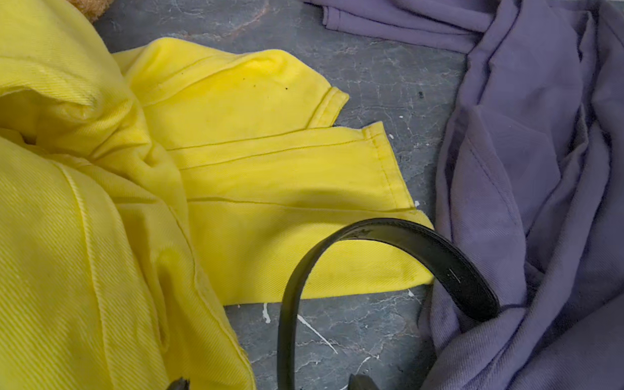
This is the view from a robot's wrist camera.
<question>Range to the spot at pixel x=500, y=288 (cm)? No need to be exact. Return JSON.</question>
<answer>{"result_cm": 27}</answer>
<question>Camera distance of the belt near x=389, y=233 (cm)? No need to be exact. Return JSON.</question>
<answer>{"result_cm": 26}</answer>
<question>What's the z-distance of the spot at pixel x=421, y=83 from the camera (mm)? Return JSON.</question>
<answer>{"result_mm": 387}</answer>
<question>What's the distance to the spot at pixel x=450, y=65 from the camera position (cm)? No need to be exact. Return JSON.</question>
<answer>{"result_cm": 41}</answer>
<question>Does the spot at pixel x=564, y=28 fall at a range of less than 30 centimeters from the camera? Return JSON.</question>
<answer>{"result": false}</answer>
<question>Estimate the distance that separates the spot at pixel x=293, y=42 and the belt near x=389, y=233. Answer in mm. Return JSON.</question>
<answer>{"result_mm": 236}</answer>
